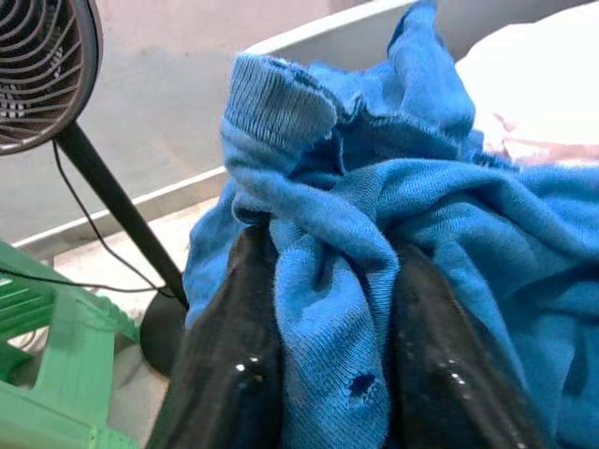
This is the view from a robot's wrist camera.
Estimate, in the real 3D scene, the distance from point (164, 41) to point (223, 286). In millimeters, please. 899 millimeters
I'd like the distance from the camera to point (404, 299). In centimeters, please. 6.8 centimeters
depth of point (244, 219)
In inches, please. 3.5 inches
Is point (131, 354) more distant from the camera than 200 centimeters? Nope
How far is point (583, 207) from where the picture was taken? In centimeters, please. 9.6 centimeters
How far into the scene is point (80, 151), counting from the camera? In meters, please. 0.599 meters
